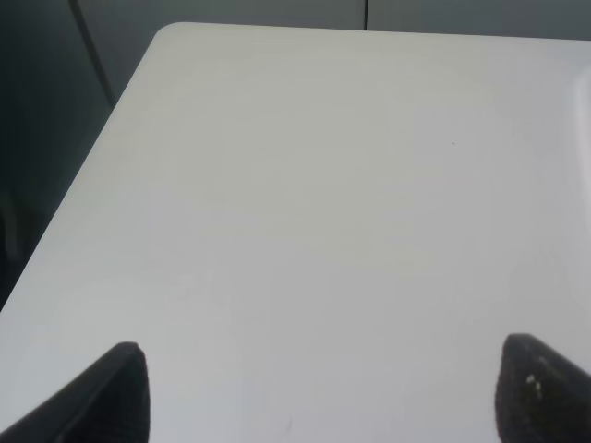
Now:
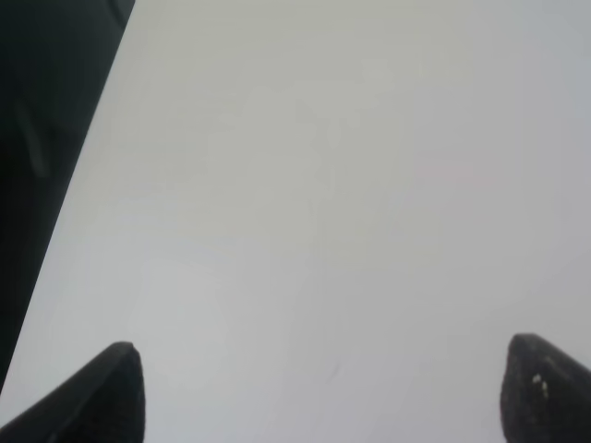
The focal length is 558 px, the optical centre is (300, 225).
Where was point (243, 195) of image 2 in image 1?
[207, 254]
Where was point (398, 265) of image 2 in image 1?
[353, 327]
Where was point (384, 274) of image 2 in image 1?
[339, 335]
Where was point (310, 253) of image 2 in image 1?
[268, 311]
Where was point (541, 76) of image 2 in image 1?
[489, 172]
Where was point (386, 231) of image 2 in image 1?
[343, 295]
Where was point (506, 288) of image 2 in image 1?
[456, 355]
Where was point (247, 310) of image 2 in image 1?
[199, 362]
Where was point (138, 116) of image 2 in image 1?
[114, 179]
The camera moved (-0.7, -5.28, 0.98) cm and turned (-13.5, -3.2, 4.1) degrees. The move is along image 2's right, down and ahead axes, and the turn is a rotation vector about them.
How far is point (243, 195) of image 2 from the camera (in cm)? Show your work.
Same point in image 1: (207, 254)
Lens distortion: small
Corrected for the turn = (207, 254) rotated by (13.5, 3.2, -4.1) degrees = (235, 127)
Shift in y = 127 - 195 = -68 px
Pixels from centre = 127 - 225 = -98 px
Depth = (focal length · move down - pixels from centre · move ahead) / shift = (558 · (-5.28) - (-98) · 0.98) / (-68) = (-2946.24 - (-96.04)) / (-68) = -2850.2 / (-68) = 41.9 cm
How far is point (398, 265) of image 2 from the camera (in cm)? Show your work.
Same point in image 1: (353, 327)
Lens distortion: small
Corrected for the turn = (353, 327) rotated by (13.5, 3.2, -4.1) degrees = (386, 190)
Shift in y = 190 - 265 = -75 px
Pixels from centre = 190 - 225 = -35 px
Depth = (focal length · move down - pixels from centre · move ahead) / shift = (558 · (-5.28) - (-35) · 0.98) / (-75) = (-2946.24 - (-34.3)) / (-75) = -2911.94 / (-75) = 38.8 cm
